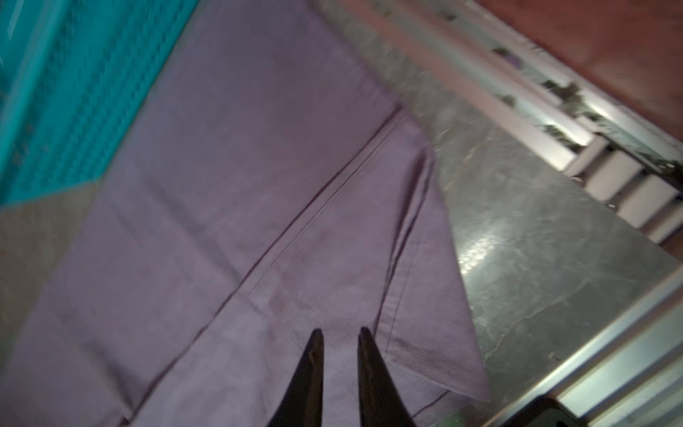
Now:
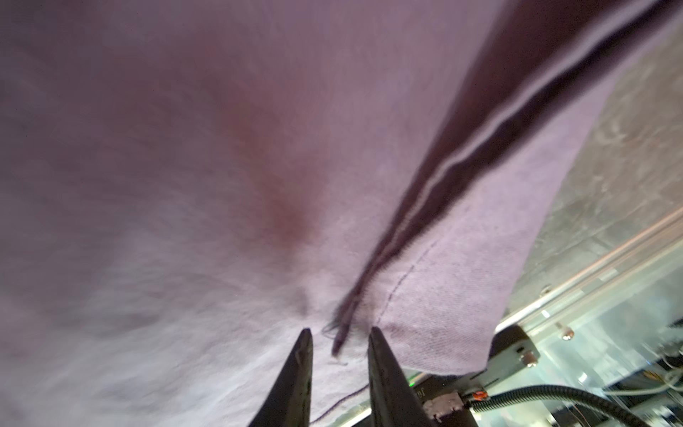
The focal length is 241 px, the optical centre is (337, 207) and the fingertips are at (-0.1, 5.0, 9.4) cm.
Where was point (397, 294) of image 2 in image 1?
[397, 319]
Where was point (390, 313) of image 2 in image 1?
[396, 330]
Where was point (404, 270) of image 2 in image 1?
[395, 303]
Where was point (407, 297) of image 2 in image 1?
[404, 322]
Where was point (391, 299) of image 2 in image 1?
[395, 321]
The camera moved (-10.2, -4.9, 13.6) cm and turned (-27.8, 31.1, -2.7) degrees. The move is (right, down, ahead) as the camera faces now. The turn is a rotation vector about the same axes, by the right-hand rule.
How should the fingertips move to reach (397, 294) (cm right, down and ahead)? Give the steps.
In image 1: (397, 319)
Lens distortion: small
Without the rotation = (397, 319) rotated by (27.8, -31.1, 2.7) degrees = (258, 193)
Disparity in x = 258 - 397 = -139 px
Pixels from centre = 258 - 337 = -79 px
Depth = (focal length * move right - pixels from centre * move ahead) / disparity = (241 * (-10.2) - (-79) * 13.6) / (-139) = (-2458.2 - (-1074.4)) / (-139) = -1383.8 / (-139) = 10.0 cm
Right of the camera: about 2.5 cm
Down from the camera: about 3.4 cm
Offset = (right, down, depth) - fingertips = (2.5, 3.4, 10.0) - (-0.1, 5.0, 9.4) = (2.6, -1.6, 0.6) cm
Between the fingers? maybe
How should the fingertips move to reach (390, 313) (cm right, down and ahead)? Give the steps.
In image 1: (396, 330)
Lens distortion: small
Without the rotation = (396, 330) rotated by (27.8, -31.1, 2.7) degrees = (257, 202)
Disparity in x = 257 - 390 = -133 px
Pixels from centre = 257 - 337 = -80 px
Depth = (focal length * move right - pixels from centre * move ahead) / disparity = (241 * (-10.2) - (-80) * 13.6) / (-133) = (-2458.2 - (-1088)) / (-133) = -1370.2 / (-133) = 10.3 cm
Right of the camera: about 2.3 cm
Down from the camera: about 4.3 cm
Offset = (right, down, depth) - fingertips = (2.3, 4.3, 10.3) - (-0.1, 5.0, 9.4) = (2.4, -0.7, 0.9) cm
Between the fingers? maybe
